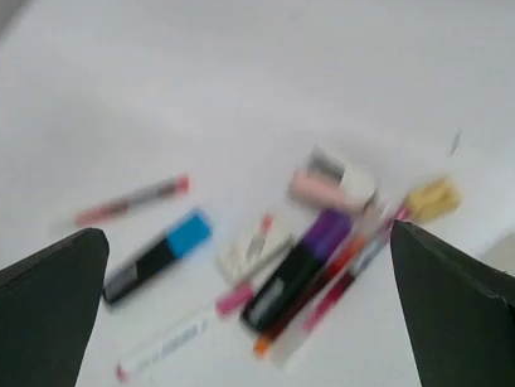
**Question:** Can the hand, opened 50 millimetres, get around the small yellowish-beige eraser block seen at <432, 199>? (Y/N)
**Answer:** Y.

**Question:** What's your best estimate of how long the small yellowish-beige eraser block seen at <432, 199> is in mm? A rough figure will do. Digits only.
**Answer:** 35

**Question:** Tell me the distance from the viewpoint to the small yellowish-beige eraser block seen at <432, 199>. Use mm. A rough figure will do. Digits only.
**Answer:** 352

